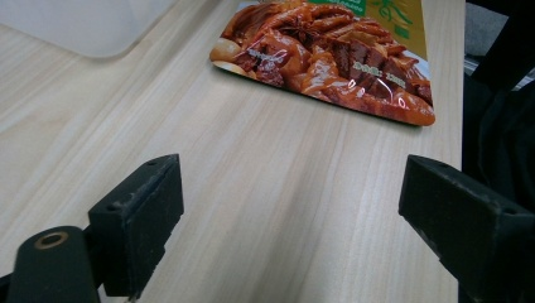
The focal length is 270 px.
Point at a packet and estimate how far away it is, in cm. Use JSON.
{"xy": [328, 57], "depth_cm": 19.5}
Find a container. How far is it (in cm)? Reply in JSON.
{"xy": [82, 22], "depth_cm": 19.9}
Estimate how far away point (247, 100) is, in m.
0.185
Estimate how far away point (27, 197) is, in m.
0.137
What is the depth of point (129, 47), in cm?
19.2
